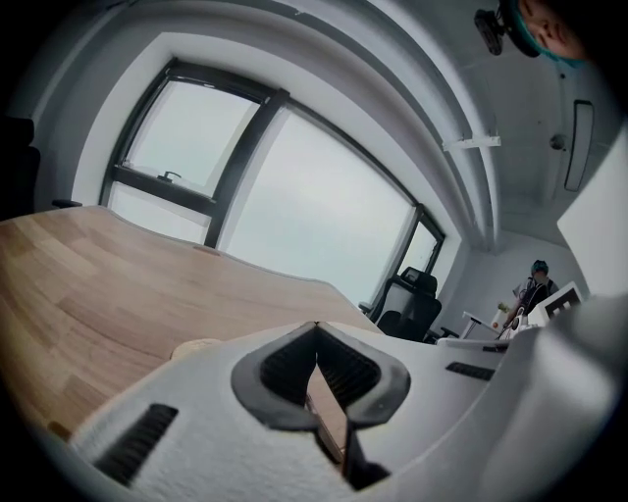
Prompt: how much further back is pixel (x=354, y=216) compared to pixel (x=285, y=359)
Roughly is fine.
Response: 118 cm behind.

Prompt: Tell me how much more distant pixel (x=443, y=320) is than pixel (x=357, y=189). Roughly is fine.
Response: It's 65 cm deeper.

Prompt: What's the z-distance of pixel (x=191, y=238) from the camera? Roughly is fine.
Response: Somewhere near 78 cm.

Prompt: Is pixel (x=181, y=254) farther from the camera than pixel (x=415, y=173), or is it the other way around?
Response: Farther: pixel (x=415, y=173)

Prompt: How much is the distance from pixel (x=443, y=320) to pixel (x=415, y=173)? Roughly is fine.
Response: ~236 cm

